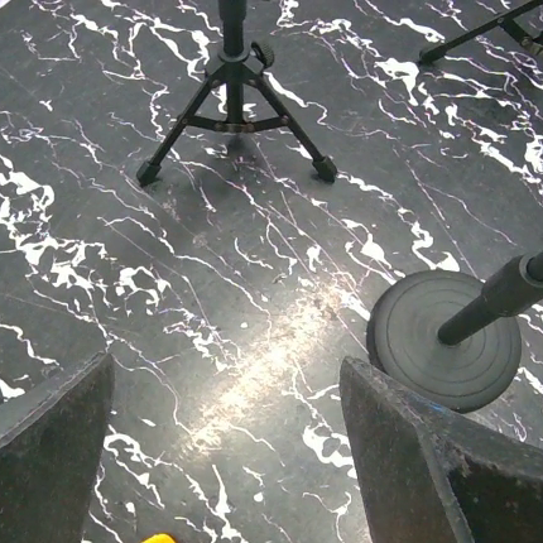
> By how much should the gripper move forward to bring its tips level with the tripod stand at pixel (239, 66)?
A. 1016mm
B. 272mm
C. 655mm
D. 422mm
B
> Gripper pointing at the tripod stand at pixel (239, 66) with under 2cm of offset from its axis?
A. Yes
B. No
B
